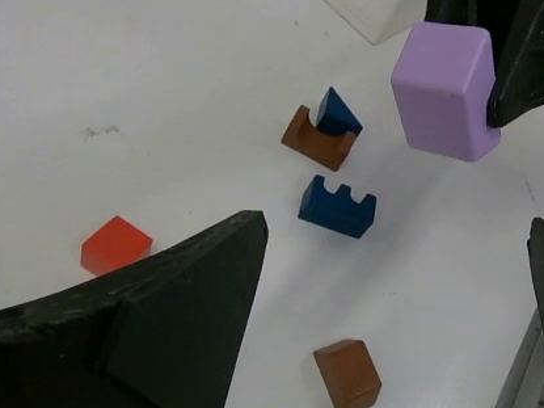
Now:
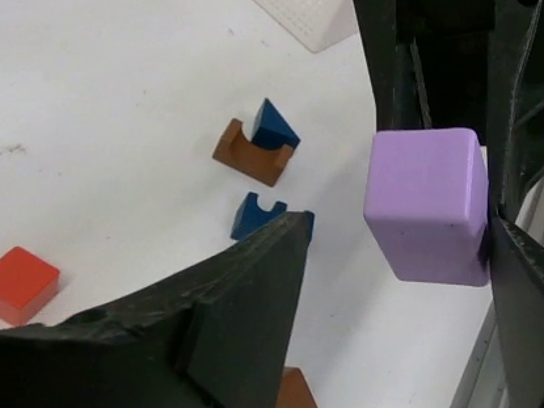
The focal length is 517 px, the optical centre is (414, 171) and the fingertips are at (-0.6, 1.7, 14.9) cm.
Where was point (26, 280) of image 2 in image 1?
[126, 245]
